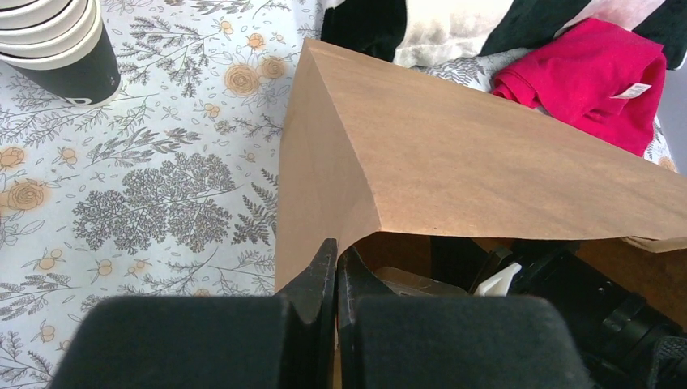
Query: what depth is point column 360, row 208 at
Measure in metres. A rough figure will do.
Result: 0.12 metres
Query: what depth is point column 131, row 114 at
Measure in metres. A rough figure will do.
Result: 0.36 metres
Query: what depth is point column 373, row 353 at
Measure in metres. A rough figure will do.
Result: 0.03 metres
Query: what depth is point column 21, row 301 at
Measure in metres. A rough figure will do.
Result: 0.31 metres
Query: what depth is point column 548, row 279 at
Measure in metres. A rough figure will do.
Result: 0.17 metres
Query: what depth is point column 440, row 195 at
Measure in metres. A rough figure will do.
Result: 0.12 metres
